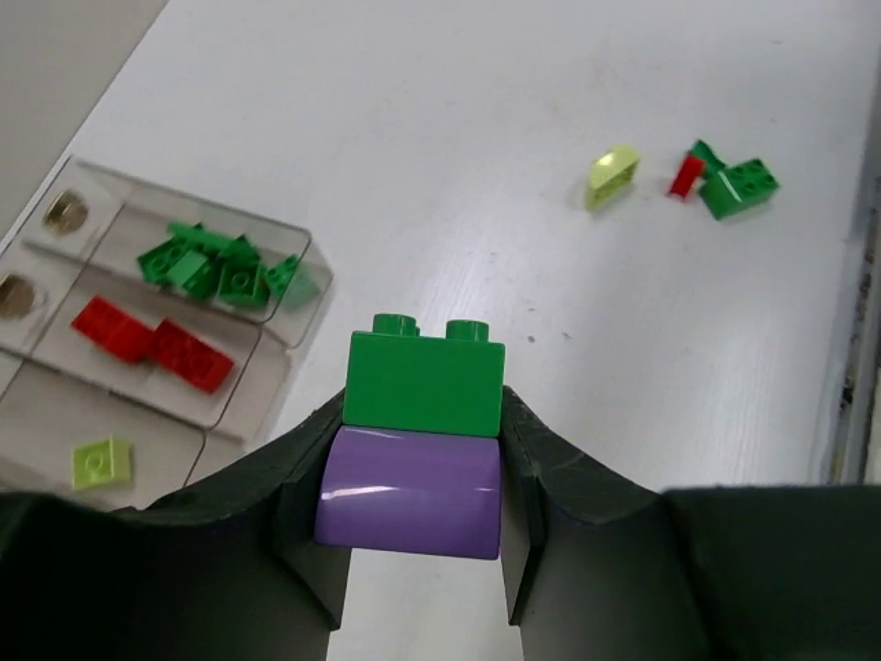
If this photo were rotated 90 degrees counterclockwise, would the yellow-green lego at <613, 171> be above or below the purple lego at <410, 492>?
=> above
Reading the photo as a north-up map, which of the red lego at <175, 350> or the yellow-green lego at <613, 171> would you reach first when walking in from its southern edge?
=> the red lego
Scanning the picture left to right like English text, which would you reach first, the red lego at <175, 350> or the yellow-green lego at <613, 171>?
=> the red lego
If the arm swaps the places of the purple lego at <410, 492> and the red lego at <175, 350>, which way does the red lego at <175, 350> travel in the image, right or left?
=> right
